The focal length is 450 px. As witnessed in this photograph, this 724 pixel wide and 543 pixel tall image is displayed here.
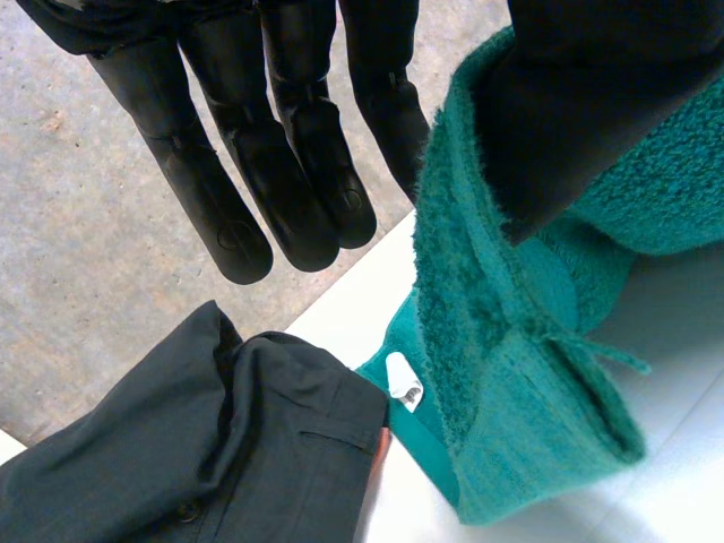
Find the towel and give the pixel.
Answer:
(509, 373)

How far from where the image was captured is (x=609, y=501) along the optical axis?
7.59 inches

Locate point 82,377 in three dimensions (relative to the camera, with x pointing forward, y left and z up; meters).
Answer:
(0.605, 0.386, -0.140)

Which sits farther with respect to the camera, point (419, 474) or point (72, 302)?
point (72, 302)

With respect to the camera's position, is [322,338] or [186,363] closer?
[186,363]

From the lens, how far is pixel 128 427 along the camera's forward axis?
0.293m

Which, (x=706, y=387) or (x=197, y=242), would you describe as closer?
(x=706, y=387)

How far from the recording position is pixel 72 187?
0.572 meters

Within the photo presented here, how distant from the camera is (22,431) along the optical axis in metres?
0.588

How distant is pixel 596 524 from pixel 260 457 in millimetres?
201

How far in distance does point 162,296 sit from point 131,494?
16.08 inches

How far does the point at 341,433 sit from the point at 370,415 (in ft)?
0.087

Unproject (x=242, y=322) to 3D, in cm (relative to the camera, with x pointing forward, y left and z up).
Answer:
(66.8, 18.1, -7.2)

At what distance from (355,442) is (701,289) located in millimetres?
226

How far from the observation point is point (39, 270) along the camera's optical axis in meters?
0.571

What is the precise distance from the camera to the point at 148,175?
1.970 feet

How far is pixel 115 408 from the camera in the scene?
0.983 ft

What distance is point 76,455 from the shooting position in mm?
287
